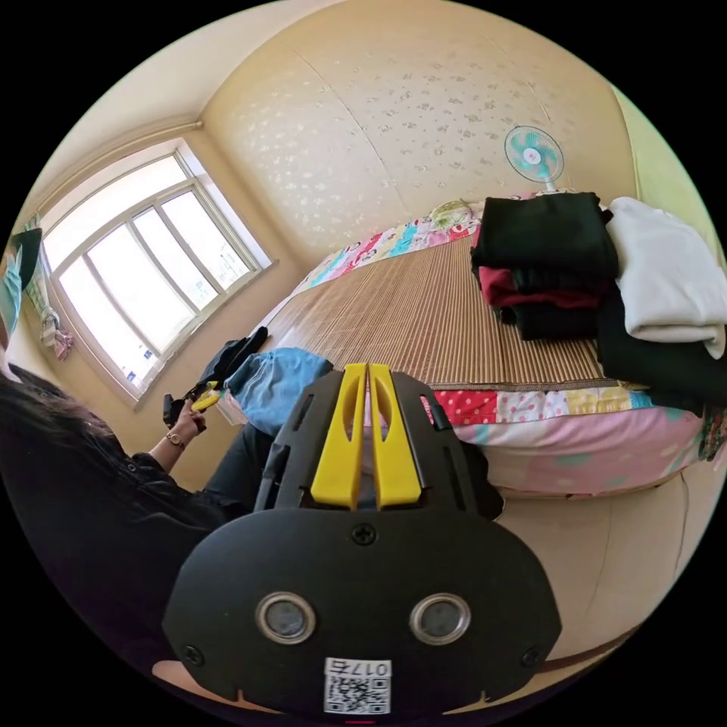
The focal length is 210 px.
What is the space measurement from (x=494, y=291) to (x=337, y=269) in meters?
1.162

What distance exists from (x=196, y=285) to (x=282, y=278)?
2.638ft

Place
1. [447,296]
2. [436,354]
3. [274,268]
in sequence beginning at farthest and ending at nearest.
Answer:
[274,268]
[447,296]
[436,354]

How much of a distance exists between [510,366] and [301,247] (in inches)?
83.71

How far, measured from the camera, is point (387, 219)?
136.2 centimetres

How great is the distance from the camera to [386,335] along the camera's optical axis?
492 millimetres

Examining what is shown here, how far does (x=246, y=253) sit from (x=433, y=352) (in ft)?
6.980

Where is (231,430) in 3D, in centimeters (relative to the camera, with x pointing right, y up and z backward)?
(-102.5, -46.8, -147.0)

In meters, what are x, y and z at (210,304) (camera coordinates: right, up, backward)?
(-1.263, 0.567, -1.485)

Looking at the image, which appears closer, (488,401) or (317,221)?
(488,401)

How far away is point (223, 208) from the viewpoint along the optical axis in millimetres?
1406

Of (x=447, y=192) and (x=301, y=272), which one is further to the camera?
(x=301, y=272)

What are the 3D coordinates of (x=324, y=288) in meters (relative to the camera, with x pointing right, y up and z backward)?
(-0.192, 0.443, -1.077)

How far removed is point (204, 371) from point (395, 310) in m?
0.952

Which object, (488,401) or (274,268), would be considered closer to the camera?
(488,401)

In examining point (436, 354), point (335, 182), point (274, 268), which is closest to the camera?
point (436, 354)

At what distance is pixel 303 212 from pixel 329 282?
1.037 m

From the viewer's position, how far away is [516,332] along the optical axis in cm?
30.5

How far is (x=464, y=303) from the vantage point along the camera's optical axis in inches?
16.97

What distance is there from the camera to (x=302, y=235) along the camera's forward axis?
172.0 cm

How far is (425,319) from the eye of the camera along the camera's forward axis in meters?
0.463

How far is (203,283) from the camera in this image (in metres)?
1.441

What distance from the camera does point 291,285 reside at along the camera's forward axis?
1923 mm
